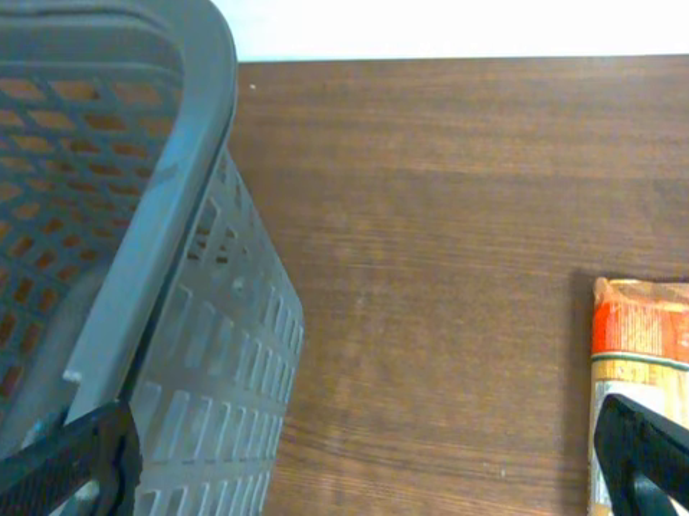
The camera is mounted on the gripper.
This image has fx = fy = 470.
required lateral move for the grey basket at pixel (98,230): left
